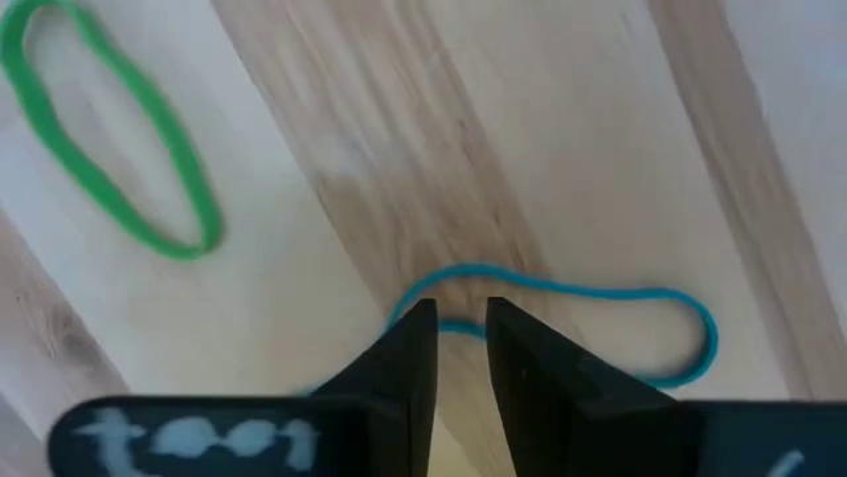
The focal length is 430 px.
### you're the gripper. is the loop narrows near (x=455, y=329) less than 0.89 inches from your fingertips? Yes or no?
Yes.

